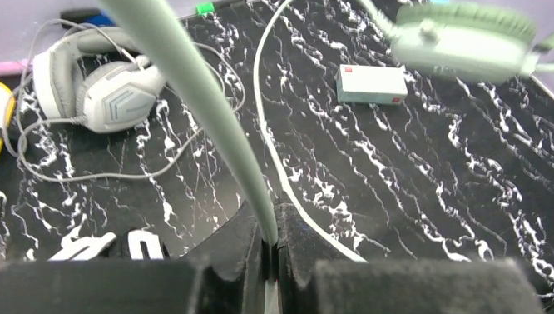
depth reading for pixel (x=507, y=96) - 666 mm
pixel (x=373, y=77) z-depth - 614 mm
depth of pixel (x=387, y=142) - 593 mm
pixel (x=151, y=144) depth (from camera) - 552 mm
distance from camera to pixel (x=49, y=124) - 551 mm
